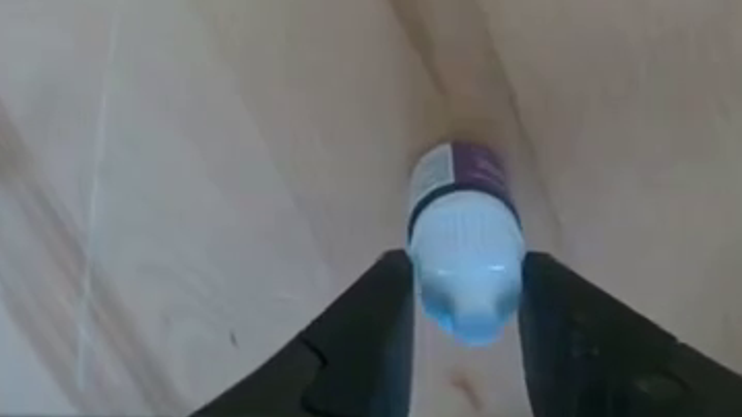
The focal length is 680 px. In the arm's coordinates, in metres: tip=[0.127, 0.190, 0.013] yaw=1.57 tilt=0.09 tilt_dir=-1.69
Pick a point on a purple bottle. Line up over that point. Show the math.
Purple bottle: at (464, 228)
Where the gripper would land: (470, 284)
Offset right in the image: about -0.001 m
Offset up in the image: about 0.013 m
Image right, in the arm's axes = (cos(yaw), sin(yaw)) = (cos(1.57), sin(1.57)) = (0.001, 1.000)
Image up, in the arm's axes = (-sin(yaw), cos(yaw)) = (-1.000, 0.001)
Move = offset right * image right + offset up * image up = -0.001 * (0.001, 1.000) + 0.013 * (-1.000, 0.001) = (-0.013, -0.001) m
Target = tip + move = (0.127, 0.190) + (-0.013, -0.001) = (0.114, 0.189) m
Distance to move = sqrt((-0.013)^2 + (-0.001)^2) = 0.013 m
Lined up before moving (within 0.02 m)? 0.013 < 0.02, so yes
